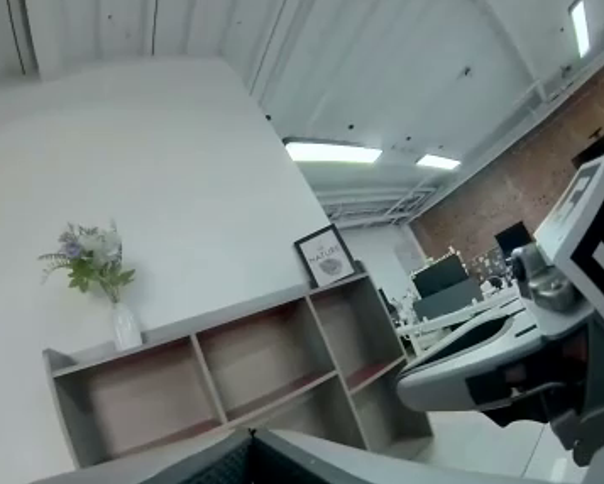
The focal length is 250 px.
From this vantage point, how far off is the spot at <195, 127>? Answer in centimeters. Close to 121.4 cm.
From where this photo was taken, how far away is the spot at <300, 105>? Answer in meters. 3.291 m, roughly.
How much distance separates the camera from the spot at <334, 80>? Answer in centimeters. The camera is 319.2 cm from the spot at <334, 80>.
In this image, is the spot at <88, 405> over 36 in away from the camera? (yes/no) No
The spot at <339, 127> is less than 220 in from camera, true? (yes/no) Yes
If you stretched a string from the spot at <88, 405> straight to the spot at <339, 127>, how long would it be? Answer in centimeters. Straight line: 419.7 cm.
